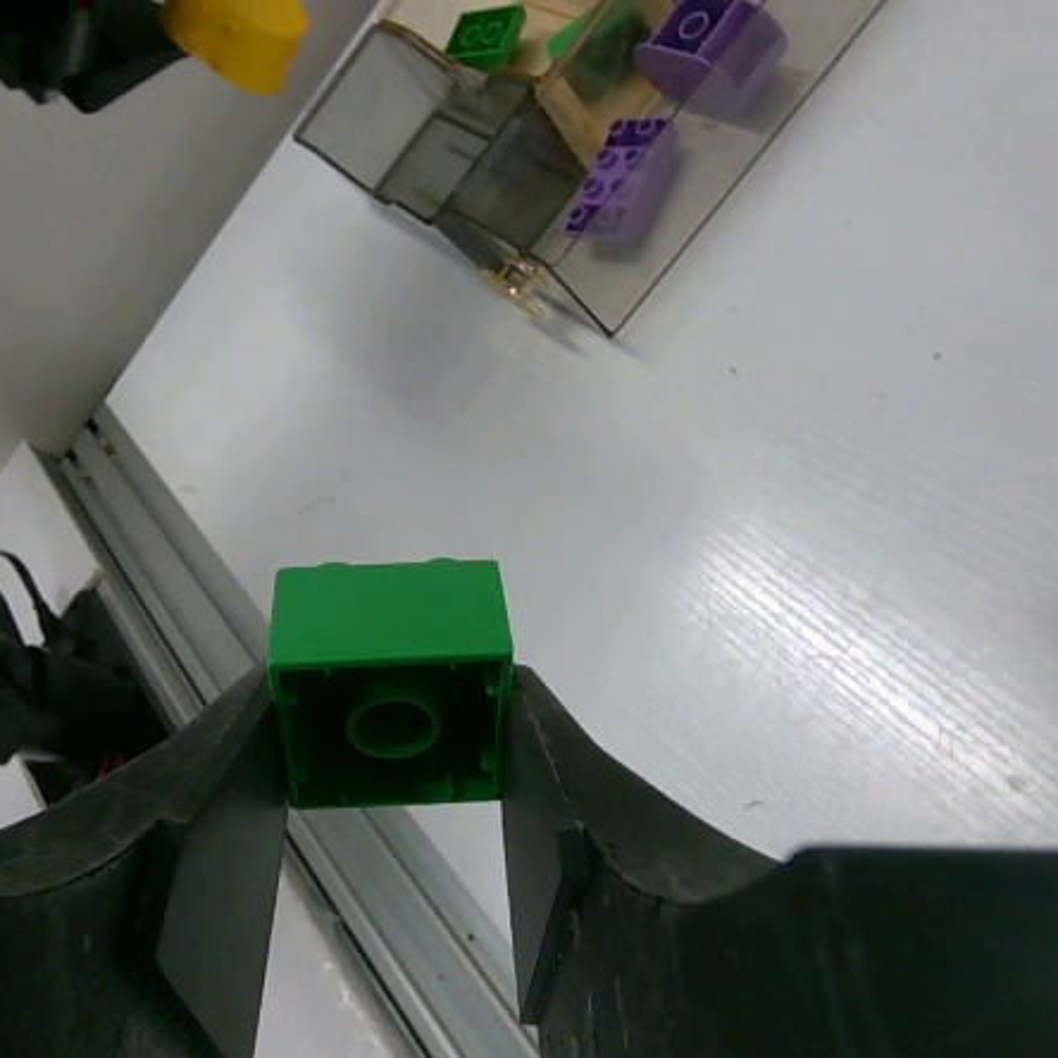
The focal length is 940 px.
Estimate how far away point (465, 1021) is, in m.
0.381
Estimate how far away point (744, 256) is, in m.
0.409
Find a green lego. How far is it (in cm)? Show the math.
Position in the image: (389, 654)
Opposite edges: (273, 688), (511, 678)
Apparent size = sqrt((511 - 273)^2 + (688 - 678)^2) = 238 px
True size: about 3.2 cm
Distance = focal length * true size / apparent size = 940 * 3.2 / 238 = 12.6 cm
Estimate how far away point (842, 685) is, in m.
0.328
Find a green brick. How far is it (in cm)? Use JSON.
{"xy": [484, 41], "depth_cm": 52.9}
